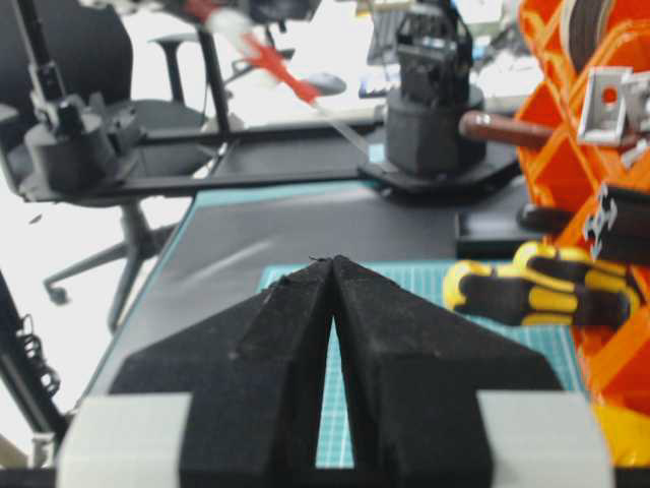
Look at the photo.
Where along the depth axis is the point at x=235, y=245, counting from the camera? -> 68.3 cm
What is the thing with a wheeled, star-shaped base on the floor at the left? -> It is an office chair.
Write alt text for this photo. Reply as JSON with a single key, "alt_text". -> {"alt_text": "View from a gripper over a dark work table, with an orange lattice holder of tools on the right and office chairs in the background."}
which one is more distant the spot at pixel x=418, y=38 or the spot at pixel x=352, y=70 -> the spot at pixel x=352, y=70
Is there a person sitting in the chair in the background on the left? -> No, nobody is sitting in that chair.
